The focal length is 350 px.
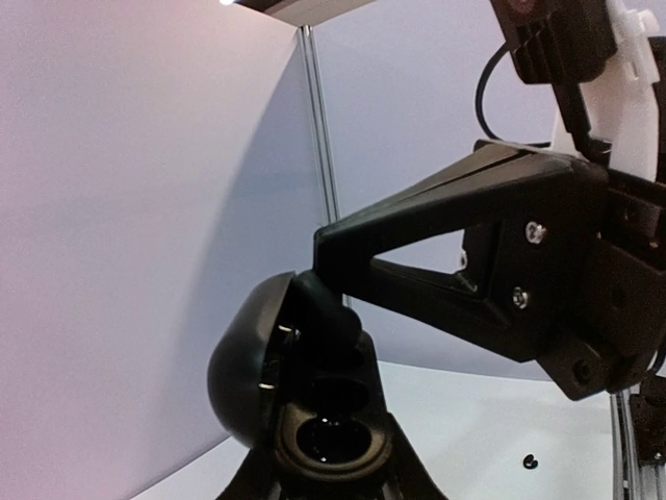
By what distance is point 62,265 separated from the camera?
1.381 ft

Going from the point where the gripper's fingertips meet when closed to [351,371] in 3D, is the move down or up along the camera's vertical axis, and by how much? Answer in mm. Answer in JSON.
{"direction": "up", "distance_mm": 20}

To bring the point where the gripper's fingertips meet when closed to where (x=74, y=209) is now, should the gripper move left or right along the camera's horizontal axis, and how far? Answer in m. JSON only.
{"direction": "left", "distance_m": 0.385}

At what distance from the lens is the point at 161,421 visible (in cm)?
53.6

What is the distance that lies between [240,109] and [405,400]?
28.49 inches

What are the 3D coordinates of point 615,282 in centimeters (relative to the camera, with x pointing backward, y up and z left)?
(-7.7, -1.1, -8.0)

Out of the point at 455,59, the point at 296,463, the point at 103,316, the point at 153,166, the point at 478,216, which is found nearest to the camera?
the point at 296,463

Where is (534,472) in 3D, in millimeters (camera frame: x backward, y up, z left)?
(-420, -362, -325)

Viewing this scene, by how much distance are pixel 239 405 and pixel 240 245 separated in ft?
2.15

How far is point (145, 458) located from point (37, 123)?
1.912 ft

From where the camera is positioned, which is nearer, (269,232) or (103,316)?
(103,316)

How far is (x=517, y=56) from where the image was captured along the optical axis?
0.325 feet

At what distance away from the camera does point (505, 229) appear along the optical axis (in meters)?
0.10

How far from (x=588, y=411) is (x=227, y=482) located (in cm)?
69.0

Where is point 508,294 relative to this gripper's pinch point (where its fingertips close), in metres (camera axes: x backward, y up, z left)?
(-0.005, 0.038, -0.054)

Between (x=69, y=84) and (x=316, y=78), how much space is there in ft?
2.13

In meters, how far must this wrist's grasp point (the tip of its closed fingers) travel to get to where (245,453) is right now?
0.63

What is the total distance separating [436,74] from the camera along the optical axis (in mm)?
725

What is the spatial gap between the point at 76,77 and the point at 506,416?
968 mm

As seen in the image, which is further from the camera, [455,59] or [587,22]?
[455,59]

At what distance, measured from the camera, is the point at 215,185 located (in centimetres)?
66.2

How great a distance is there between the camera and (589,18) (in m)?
0.07

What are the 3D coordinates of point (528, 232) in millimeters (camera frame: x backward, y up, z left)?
(-88, 3, -55)

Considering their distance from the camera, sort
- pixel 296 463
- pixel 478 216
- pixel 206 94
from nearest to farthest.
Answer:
pixel 296 463
pixel 478 216
pixel 206 94

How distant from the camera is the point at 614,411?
18.84 inches

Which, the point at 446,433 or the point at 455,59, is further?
the point at 455,59

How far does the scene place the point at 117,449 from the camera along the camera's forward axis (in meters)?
0.46
